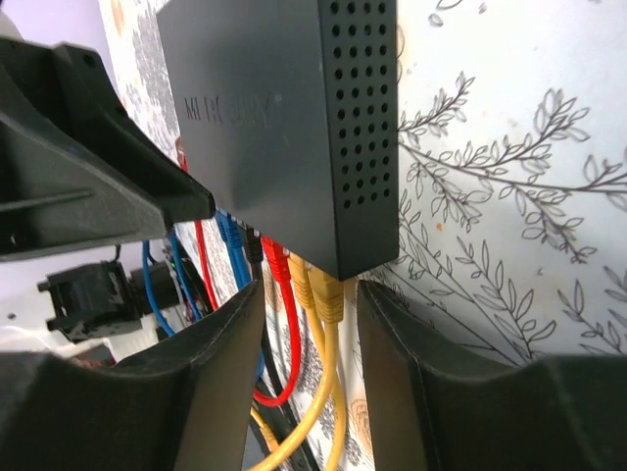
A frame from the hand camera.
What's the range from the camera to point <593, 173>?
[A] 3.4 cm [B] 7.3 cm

[B] 7.3 cm

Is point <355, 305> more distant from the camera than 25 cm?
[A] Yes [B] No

[B] No

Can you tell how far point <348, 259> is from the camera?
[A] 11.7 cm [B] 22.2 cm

[A] 11.7 cm

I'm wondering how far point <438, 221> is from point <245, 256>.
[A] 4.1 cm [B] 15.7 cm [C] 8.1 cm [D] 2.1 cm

[B] 15.7 cm

